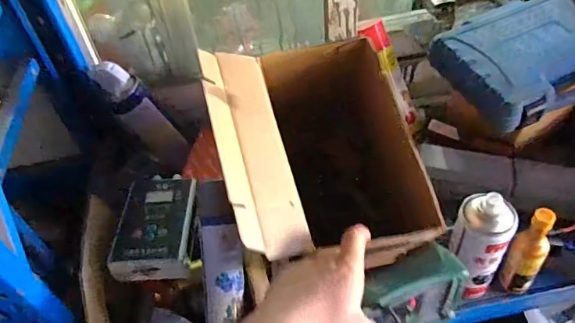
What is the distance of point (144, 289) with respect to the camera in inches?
21.54

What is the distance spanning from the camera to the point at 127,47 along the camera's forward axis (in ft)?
2.297

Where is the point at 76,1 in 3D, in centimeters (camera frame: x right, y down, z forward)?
(-31.1, -23.7, 66.2)

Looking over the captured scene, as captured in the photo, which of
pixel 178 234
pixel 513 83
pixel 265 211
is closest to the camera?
pixel 265 211

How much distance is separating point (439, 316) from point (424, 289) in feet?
0.196

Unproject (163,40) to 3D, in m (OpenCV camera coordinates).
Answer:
(-0.196, -0.192, 0.709)

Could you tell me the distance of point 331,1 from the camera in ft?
2.289

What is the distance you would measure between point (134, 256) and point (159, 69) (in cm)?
31.9

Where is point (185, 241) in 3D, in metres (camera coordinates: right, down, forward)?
(-0.130, 0.102, 0.574)

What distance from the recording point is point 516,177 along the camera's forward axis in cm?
66.5

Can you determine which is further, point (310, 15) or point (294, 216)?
point (310, 15)

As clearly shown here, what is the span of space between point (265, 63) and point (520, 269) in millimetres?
438

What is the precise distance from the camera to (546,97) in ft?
2.060

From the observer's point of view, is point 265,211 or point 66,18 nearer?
point 265,211

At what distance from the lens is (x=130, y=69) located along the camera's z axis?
734mm

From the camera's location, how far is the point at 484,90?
64.8 cm

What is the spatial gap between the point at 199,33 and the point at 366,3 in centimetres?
74.8

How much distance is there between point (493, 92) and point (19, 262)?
24.30 inches

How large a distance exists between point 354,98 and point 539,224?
300 millimetres

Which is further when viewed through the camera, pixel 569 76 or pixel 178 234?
pixel 569 76

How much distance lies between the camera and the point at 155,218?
59.4cm

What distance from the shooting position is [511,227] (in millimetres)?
539

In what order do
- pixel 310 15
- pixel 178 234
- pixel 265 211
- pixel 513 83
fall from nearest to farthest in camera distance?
pixel 265 211 < pixel 178 234 < pixel 513 83 < pixel 310 15
